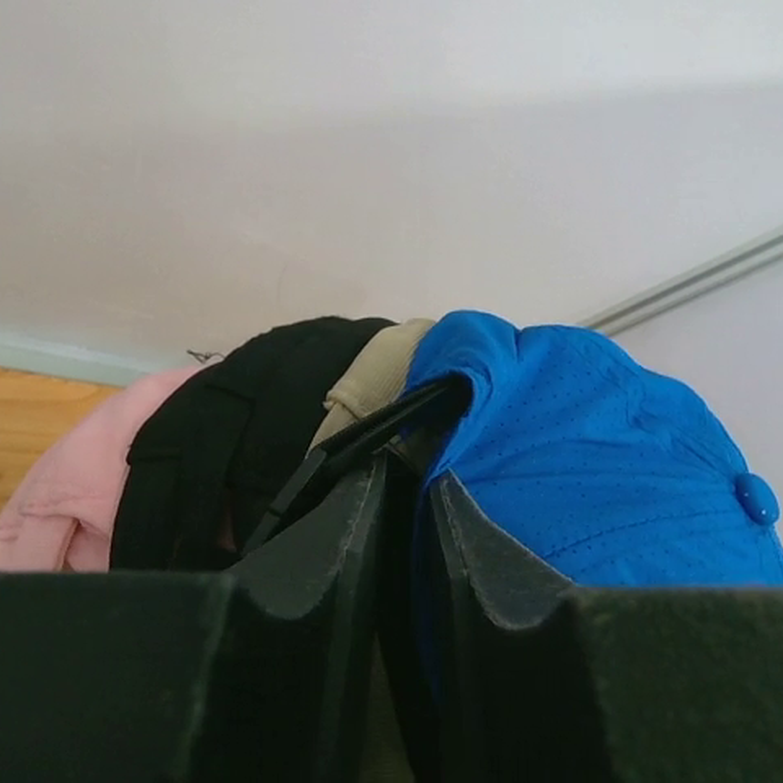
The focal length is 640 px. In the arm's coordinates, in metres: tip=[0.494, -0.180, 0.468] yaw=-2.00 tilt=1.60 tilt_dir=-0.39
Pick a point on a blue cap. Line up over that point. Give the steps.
Blue cap: pixel (586, 452)
Going straight down, the gripper lands at: (400, 476)
Error right in the image ≈ 0.028 m
Error up in the image ≈ 0.007 m
Image right, in the arm's axes = (cos(yaw), sin(yaw)) = (cos(-2.00), sin(-2.00)) = (-0.416, -0.909)
Image up, in the arm's axes = (-sin(yaw), cos(yaw)) = (0.909, -0.416)
Move = error right · image right + error up · image up = 0.028 · (-0.416, -0.909) + 0.007 · (0.909, -0.416) = (-0.005, -0.028) m
New position = tip + move = (0.494, -0.180) + (-0.005, -0.028) = (0.489, -0.208) m
Distance to move = √((-0.005)² + (-0.028)²) = 0.028 m
Lined up before the move (within 0.02 m)? 0.028 ≥ 0.02, so no
